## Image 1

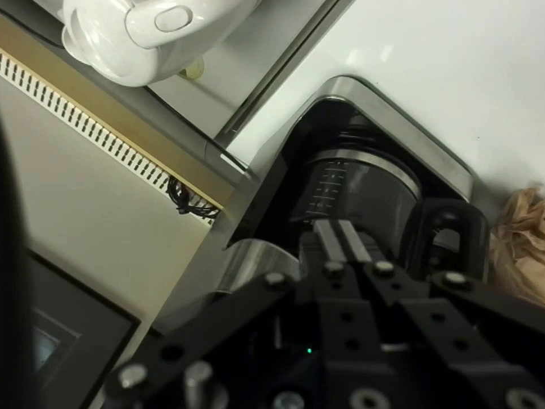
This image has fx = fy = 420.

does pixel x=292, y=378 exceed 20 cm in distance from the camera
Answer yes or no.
no
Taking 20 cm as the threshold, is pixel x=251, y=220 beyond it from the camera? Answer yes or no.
yes
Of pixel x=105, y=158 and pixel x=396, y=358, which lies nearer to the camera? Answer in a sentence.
In this photo, of pixel x=105, y=158 and pixel x=396, y=358, the one closer to the camera is pixel x=396, y=358.
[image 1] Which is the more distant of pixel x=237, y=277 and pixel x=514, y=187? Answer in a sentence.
Depth comparison of pixel x=237, y=277 and pixel x=514, y=187: the farther is pixel x=514, y=187.
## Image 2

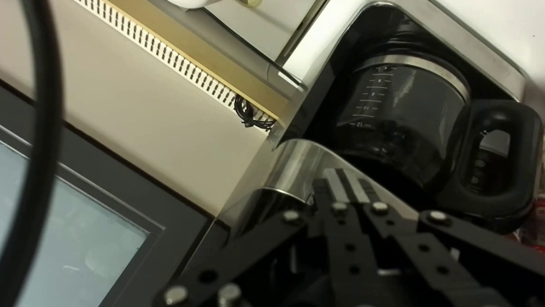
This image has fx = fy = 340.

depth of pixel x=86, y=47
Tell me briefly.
The photo places pixel x=86, y=47 at a depth of 61.0 cm.
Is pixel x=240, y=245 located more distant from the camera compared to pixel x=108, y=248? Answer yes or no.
no
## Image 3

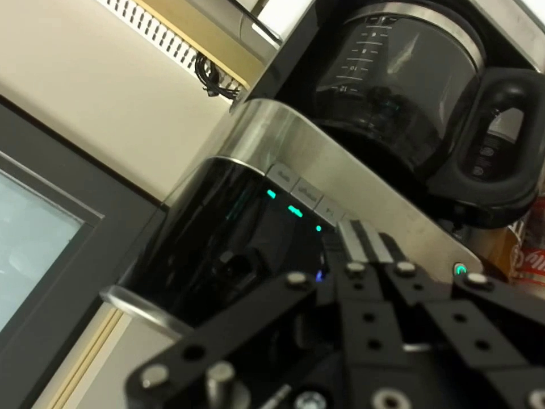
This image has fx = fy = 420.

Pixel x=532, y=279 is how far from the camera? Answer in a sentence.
Relative to the camera, pixel x=532, y=279 sits at a depth of 42.6 cm.
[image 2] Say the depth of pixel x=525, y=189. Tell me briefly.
Pixel x=525, y=189 sits 25.1 cm from the camera.
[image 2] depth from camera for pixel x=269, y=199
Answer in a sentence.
Relative to the camera, pixel x=269, y=199 sits at a depth of 22.7 cm.
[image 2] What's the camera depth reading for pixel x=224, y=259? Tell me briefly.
The distance from the camera to pixel x=224, y=259 is 9.8 cm.
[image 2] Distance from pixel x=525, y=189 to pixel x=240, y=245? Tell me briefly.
The distance from pixel x=240, y=245 to pixel x=525, y=189 is 24.7 cm.
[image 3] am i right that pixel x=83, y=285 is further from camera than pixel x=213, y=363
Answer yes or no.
yes
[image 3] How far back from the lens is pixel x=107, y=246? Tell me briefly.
Looking through the camera, pixel x=107, y=246 is about 55.7 cm away.
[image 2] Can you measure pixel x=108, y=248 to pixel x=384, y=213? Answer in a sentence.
The real-world distance between pixel x=108, y=248 and pixel x=384, y=213 is approximately 55.9 cm.
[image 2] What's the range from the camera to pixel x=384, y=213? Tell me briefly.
Pixel x=384, y=213 is at a depth of 12.5 cm.
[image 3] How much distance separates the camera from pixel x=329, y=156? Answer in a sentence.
From where the picture was taken, pixel x=329, y=156 is about 23.1 cm away.
